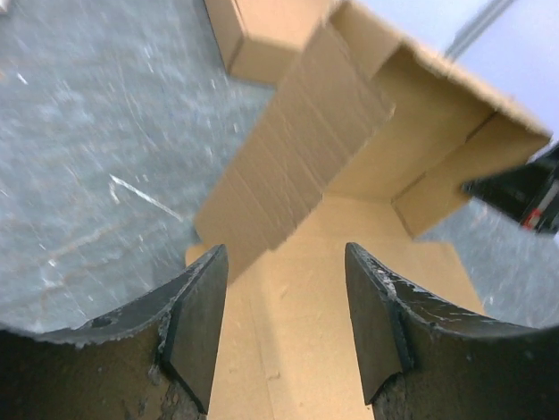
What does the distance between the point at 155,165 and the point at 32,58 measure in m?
0.152

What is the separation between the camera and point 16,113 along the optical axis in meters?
0.292

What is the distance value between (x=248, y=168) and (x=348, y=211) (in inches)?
7.88

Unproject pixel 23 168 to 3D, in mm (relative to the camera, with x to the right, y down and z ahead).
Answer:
(-199, -32, 272)

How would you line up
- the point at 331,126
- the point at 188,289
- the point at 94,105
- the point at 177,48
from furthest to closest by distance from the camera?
the point at 177,48
the point at 94,105
the point at 331,126
the point at 188,289

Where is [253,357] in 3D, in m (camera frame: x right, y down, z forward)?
(-0.020, 0.110, 0.261)

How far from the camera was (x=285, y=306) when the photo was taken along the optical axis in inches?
11.60

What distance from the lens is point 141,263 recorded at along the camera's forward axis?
0.276 metres

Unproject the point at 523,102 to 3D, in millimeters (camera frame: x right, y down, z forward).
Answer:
(523, -230, 724)

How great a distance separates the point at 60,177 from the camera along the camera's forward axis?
0.282 metres

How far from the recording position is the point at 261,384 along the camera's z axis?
10.58 inches

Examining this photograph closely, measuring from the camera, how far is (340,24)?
0.663 feet

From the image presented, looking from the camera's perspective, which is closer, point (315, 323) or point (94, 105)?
point (315, 323)

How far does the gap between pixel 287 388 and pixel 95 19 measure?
1.405ft

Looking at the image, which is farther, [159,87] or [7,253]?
[159,87]

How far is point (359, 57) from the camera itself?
7.70 inches

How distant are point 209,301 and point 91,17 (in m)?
0.411

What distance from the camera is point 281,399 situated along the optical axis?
270mm

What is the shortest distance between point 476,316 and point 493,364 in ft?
0.105

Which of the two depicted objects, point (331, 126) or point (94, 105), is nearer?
point (331, 126)

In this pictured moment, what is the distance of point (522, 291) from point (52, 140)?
618 millimetres

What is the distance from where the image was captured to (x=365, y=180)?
1.296 feet

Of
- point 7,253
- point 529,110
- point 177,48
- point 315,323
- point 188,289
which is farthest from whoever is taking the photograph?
point 529,110
